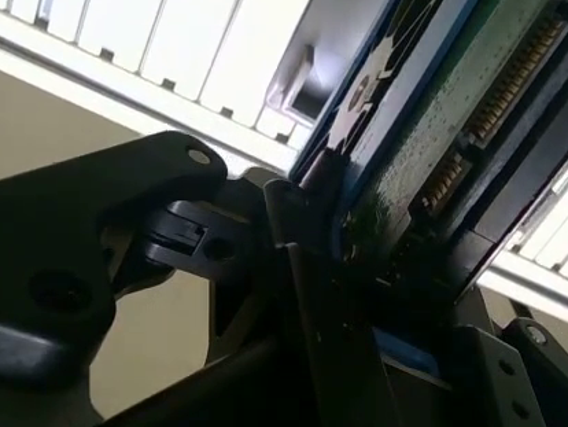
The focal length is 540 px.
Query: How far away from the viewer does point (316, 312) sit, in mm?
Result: 81 mm
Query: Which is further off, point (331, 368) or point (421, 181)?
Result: point (421, 181)
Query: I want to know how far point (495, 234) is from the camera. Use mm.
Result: 98 mm
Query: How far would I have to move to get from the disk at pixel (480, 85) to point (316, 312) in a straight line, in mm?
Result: 51 mm
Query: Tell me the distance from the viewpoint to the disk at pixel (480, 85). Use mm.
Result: 96 mm
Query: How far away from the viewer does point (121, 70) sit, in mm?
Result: 356 mm
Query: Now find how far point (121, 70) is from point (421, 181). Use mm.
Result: 298 mm
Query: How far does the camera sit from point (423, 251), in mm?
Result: 102 mm
